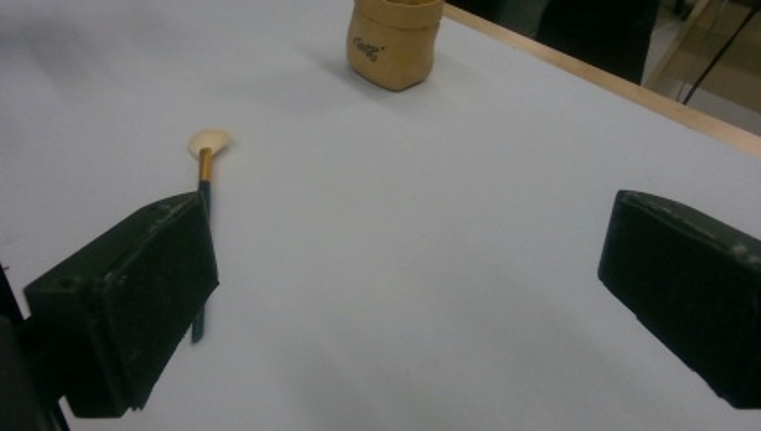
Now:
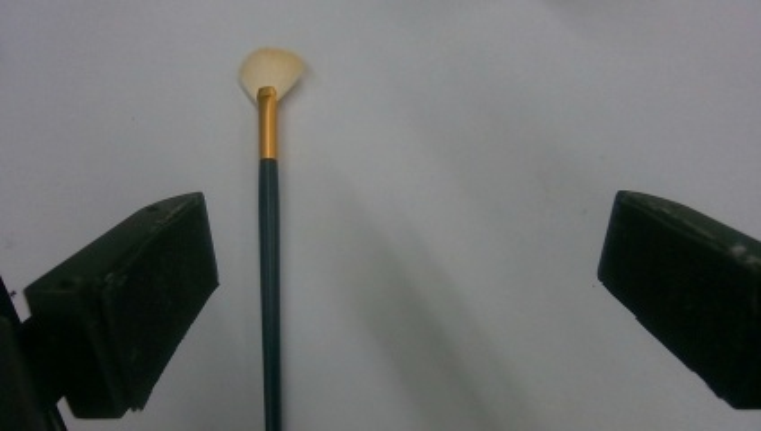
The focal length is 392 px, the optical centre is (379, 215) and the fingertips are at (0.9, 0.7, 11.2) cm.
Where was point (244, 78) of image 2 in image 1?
[191, 144]
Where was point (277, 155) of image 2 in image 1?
[210, 185]
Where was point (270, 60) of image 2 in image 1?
[209, 134]
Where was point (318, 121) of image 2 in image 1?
[239, 166]
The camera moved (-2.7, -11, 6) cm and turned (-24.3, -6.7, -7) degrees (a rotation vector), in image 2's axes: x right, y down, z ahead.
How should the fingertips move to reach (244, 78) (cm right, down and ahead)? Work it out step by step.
Same point in image 1: (191, 144)
Lens distortion: small
Corrected for the turn = (191, 144) rotated by (24.3, 6.7, 7) degrees = (236, -70)
Parallax in y = -70 - 78 = -148 px
Pixels from centre = -70 - 215 = -285 px
Depth = (focal length * move down - pixels from centre * move ahead) / parallax = (392 * (-11) - (-285) * 6) / (-148) = (-4312 - (-1710)) / (-148) = -2602 / (-148) = 17.6 cm
Right of the camera = (x - centre x) * depth / focal length = (244 - 379) * 17.6 / 392 = -6.1 cm
Down from the camera = (y - centre y) * depth / focal length = (78 - 215) * 17.6 / 392 = -6.2 cm
Offset = (right, down, depth) - fingertips = (-6.1, -6.2, 17.6) - (0.9, 0.7, 11.2) = (-7.0, -6.9, 6.4) cm
Between the fingers? no
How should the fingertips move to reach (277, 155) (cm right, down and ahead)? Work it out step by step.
Same point in image 1: (210, 185)
Lens distortion: small
Corrected for the turn = (210, 185) rotated by (24.3, 6.7, 7) degrees = (259, -14)
Parallax in y = -14 - 155 = -169 px
Pixels from centre = -14 - 215 = -229 px
Depth = (focal length * move down - pixels from centre * move ahead) / parallax = (392 * (-11) - (-229) * 6) / (-169) = (-4312 - (-1374)) / (-169) = -2938 / (-169) = 17.4 cm
Right of the camera = (x - centre x) * depth / focal length = (277 - 379) * 17.4 / 392 = -4.5 cm
Down from the camera = (y - centre y) * depth / focal length = (155 - 215) * 17.4 / 392 = -2.7 cm
Offset = (right, down, depth) - fingertips = (-4.5, -2.7, 17.4) - (0.9, 0.7, 11.2) = (-5.4, -3.4, 6.2) cm
Between the fingers? no
